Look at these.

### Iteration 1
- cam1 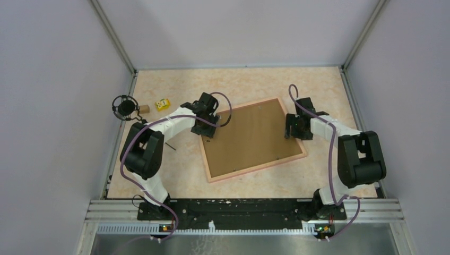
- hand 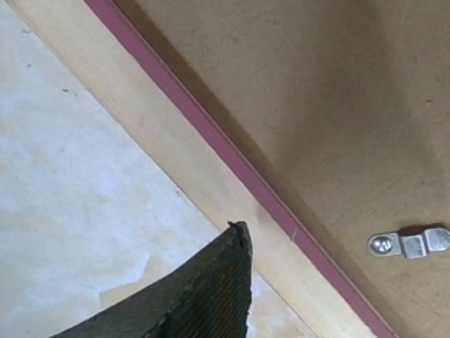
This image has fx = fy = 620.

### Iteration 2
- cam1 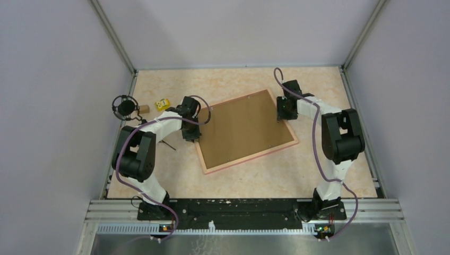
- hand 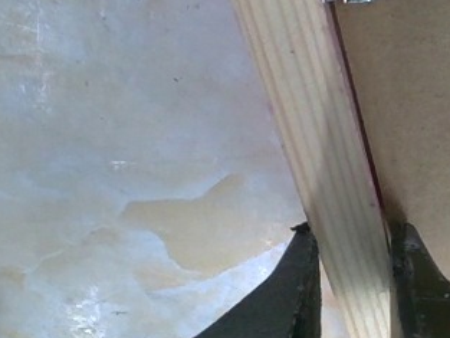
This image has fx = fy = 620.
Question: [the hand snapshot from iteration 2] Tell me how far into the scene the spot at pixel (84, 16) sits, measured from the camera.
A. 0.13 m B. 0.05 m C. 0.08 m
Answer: A. 0.13 m

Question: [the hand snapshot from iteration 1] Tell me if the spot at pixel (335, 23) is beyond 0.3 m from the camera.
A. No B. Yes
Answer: A. No

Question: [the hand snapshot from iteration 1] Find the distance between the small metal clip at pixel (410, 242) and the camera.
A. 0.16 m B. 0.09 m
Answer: A. 0.16 m

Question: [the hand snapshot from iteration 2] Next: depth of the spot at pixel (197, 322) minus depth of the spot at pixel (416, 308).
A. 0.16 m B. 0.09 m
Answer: B. 0.09 m

